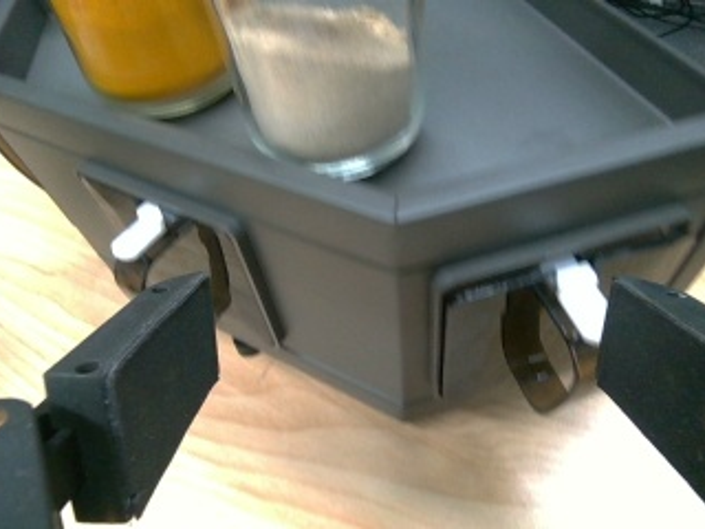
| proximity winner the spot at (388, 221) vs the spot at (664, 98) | spot at (388, 221) |
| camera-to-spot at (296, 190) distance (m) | 0.135 |
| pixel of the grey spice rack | (516, 133) |
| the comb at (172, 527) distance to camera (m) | Comb not visible |
